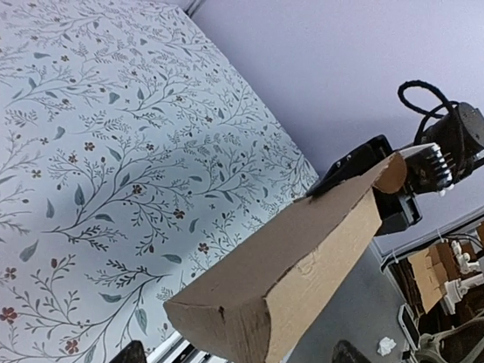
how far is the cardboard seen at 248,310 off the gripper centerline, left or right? Right 0.5 centimetres
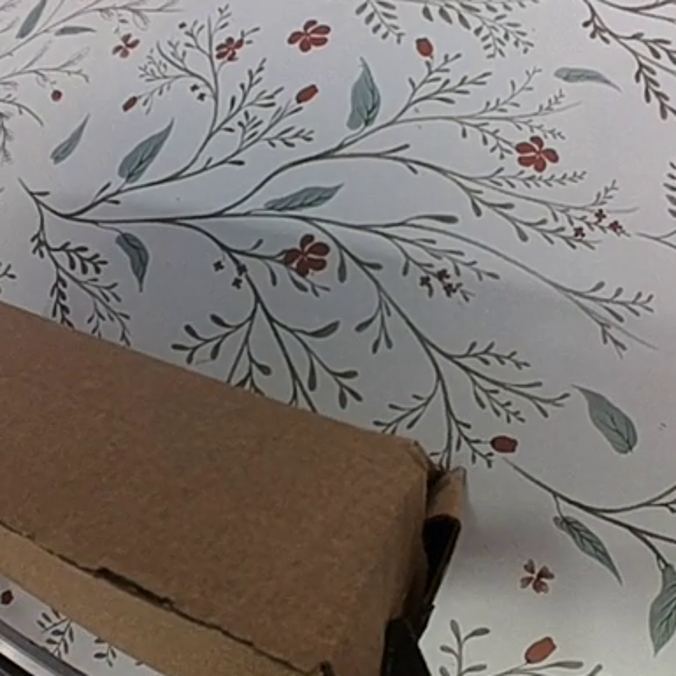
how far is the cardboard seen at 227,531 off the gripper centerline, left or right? Left 2.4 centimetres
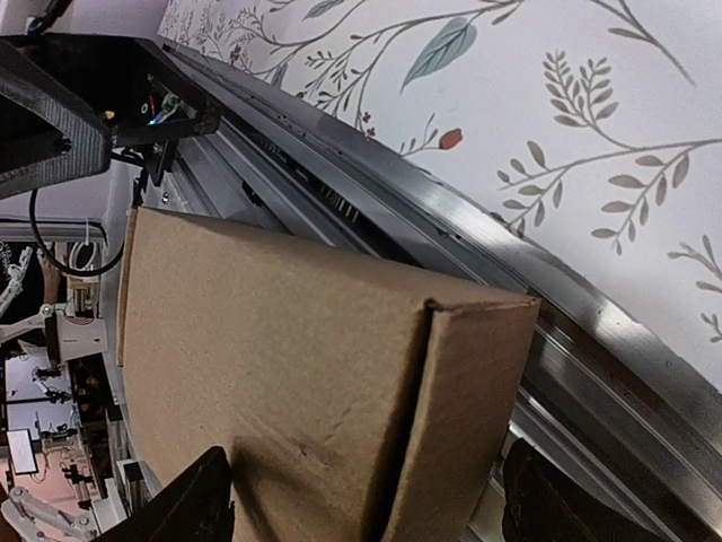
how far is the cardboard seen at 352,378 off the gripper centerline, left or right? Left 0.3 centimetres
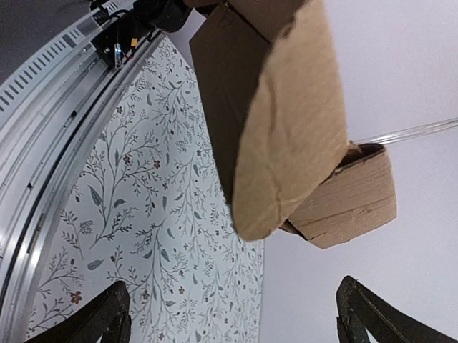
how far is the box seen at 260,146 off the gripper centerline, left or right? Right 0.4 centimetres
